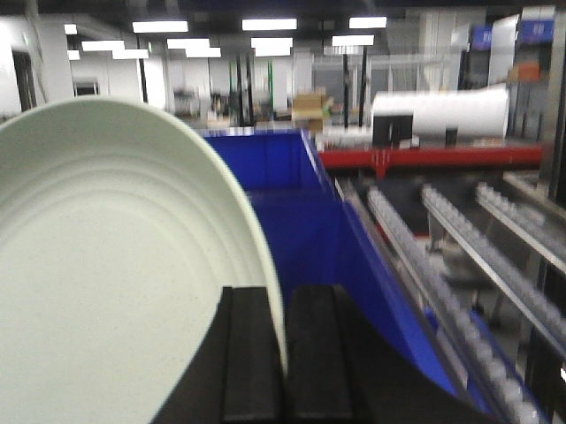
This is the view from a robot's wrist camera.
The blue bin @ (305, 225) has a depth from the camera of 27.6 in.
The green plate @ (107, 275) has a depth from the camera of 7.5 in.
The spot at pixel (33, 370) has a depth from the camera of 7.6 in.
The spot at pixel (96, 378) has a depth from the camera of 7.3 in.
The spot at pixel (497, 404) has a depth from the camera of 21.7 in.
